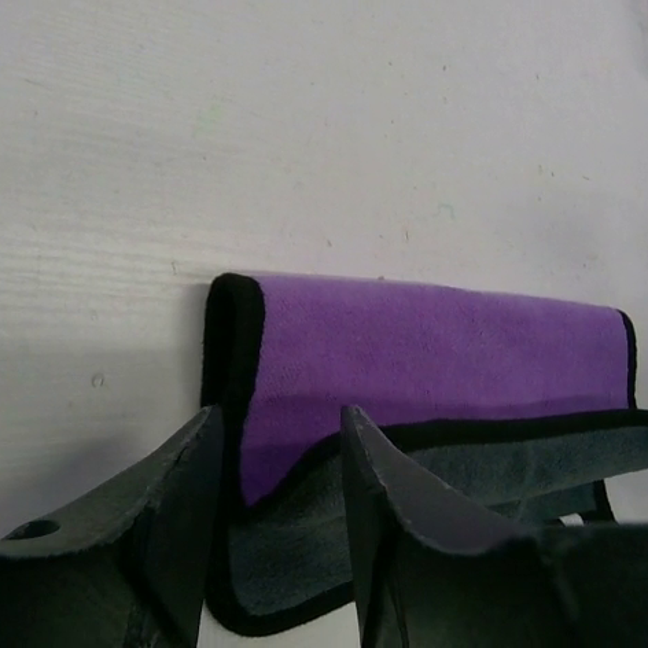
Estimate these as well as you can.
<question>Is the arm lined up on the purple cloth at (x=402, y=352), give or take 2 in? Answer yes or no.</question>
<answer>No.</answer>
